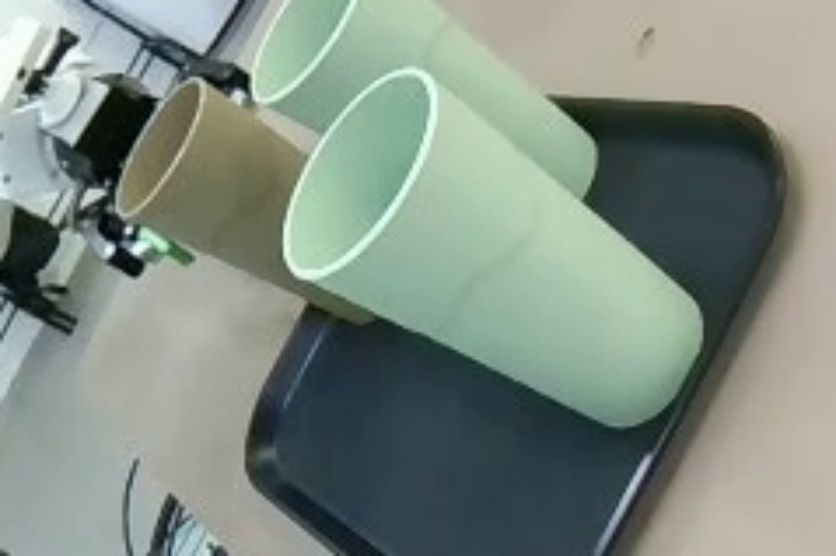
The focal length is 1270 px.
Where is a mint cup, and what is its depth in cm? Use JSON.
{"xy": [424, 218], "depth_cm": 41.8}
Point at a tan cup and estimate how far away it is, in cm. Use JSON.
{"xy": [208, 183], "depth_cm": 63.0}
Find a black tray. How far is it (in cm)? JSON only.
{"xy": [456, 487], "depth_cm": 59.8}
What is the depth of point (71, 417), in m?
3.842
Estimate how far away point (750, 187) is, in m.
0.501
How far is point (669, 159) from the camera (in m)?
0.555
